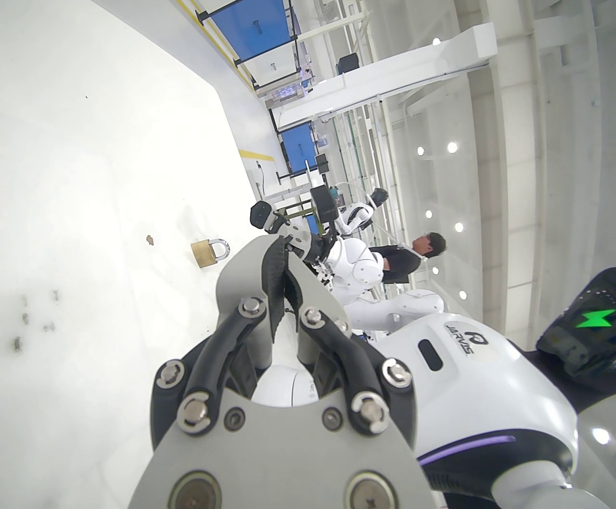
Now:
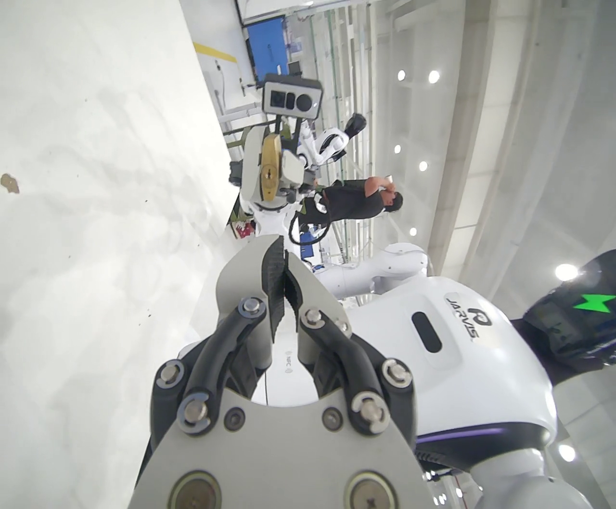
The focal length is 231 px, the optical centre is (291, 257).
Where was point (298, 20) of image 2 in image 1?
[322, 122]
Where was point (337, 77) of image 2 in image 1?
[362, 160]
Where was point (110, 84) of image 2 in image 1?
[196, 189]
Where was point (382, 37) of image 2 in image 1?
[398, 124]
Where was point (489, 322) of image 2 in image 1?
[485, 341]
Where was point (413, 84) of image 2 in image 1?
[434, 156]
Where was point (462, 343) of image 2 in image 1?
[458, 359]
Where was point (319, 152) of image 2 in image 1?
[347, 223]
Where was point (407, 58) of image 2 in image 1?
[423, 136]
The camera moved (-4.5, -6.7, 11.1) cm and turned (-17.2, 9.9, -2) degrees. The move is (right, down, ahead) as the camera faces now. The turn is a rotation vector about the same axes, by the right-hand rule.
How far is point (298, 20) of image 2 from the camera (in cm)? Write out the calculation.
Same point in image 1: (322, 122)
Lens distortion: too large to triangulate
Depth by eye: about 428.9 cm
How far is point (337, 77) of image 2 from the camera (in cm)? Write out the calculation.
Same point in image 1: (362, 160)
Lens distortion: too large to triangulate
Depth by eye: about 472.4 cm
